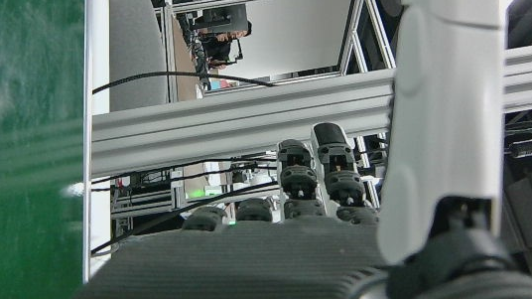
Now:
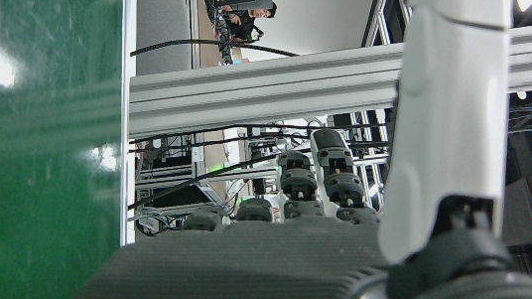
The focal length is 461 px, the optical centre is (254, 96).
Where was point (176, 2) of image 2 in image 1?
[149, 29]
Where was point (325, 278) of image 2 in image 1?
on the gripper
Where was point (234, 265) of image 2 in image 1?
on the gripper
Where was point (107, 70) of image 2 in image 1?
[71, 114]
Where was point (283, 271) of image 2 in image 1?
on the gripper
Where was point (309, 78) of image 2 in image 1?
[281, 110]
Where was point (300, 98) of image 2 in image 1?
[273, 130]
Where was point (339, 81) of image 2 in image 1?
[312, 112]
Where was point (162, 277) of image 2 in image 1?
on the gripper
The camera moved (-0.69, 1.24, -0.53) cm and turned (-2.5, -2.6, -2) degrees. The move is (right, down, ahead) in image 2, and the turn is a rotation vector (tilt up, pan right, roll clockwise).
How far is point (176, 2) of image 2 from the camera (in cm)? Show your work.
Match in image 1: (149, 29)
Lens distortion: small
Corrected for the turn = (149, 29) rotated by (2.5, 2.6, 2) degrees = (173, 6)
Disparity in y = 6 - 2 = 4 px, too small to triangulate
Depth by eye ~ 153.1 cm
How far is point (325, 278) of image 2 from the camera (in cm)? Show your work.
Match in image 1: it moves with the camera, so can't triangulate
Depth by eye ~ 7.9 cm
